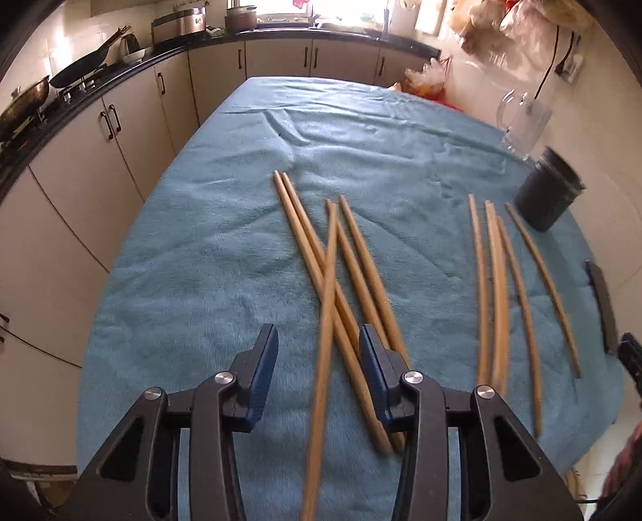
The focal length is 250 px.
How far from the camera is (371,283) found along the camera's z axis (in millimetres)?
164

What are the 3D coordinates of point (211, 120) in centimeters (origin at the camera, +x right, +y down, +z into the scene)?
(-15.3, -20.9, 28.1)

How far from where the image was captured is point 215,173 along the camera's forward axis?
0.709 ft

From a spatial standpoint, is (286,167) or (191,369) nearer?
(191,369)

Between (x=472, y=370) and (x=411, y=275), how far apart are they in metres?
0.086

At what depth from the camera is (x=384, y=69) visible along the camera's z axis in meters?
1.020

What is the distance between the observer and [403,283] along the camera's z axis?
172mm

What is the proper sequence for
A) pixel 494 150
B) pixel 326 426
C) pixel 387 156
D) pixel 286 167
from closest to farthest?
1. pixel 326 426
2. pixel 286 167
3. pixel 387 156
4. pixel 494 150

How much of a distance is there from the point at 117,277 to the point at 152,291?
0.041 meters

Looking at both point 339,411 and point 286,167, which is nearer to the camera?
point 339,411

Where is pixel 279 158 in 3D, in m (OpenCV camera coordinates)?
(-0.041, -0.113, 0.237)

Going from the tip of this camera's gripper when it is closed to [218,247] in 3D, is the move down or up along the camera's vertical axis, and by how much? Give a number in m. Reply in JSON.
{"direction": "up", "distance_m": 0.050}

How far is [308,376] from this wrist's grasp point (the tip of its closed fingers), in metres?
0.028

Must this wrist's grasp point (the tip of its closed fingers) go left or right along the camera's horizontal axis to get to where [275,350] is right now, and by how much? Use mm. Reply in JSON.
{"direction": "left", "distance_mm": 20}

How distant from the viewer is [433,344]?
0.148m

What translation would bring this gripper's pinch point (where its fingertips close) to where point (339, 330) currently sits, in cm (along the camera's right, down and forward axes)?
(1.3, 0.3, 1.5)

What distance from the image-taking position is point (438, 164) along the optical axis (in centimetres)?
27.0

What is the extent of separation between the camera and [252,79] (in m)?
0.404

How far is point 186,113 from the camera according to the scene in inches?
43.77

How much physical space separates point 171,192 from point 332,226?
15.6cm

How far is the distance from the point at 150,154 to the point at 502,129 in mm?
1356

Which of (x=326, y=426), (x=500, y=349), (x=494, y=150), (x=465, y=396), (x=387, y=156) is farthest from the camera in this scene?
(x=494, y=150)

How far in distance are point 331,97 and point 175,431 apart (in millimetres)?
471

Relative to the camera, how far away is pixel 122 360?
0.380 feet

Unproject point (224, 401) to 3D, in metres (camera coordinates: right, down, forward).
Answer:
(-0.031, 0.045, 0.069)

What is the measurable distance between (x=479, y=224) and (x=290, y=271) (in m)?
0.200

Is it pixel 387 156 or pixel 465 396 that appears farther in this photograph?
pixel 387 156
